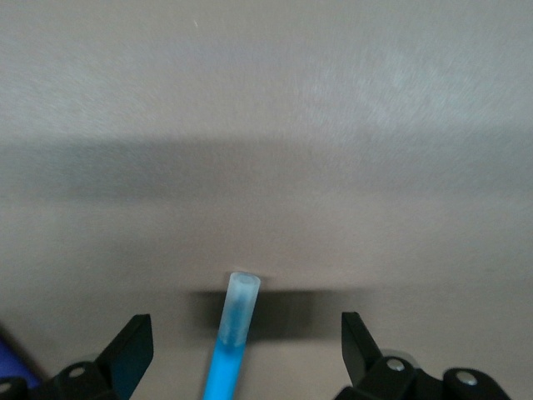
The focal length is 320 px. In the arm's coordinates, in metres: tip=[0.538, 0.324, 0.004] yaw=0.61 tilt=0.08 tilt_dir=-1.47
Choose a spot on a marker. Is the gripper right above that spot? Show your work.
Marker: pixel (232, 333)
Where the gripper would land: (247, 318)
Offset right in the image ≈ -0.007 m
Offset up in the image ≈ -0.008 m
Image right, in the arm's axes = (cos(yaw), sin(yaw)) = (cos(0.61), sin(0.61)) = (0.820, 0.573)
Image up, in the arm's axes = (-sin(yaw), cos(yaw)) = (-0.573, 0.820)
Move = offset right · image right + offset up · image up = -0.007 · (0.820, 0.573) + (-0.008) · (-0.573, 0.820) = (-0.001, -0.011) m
Target = tip + move = (0.538, 0.324) + (-0.001, -0.011) = (0.537, 0.313) m
Distance to move = √((-0.001)² + (-0.011)²) = 0.011 m
Lined up (within 0.02 m)? 0.011 < 0.02, so yes
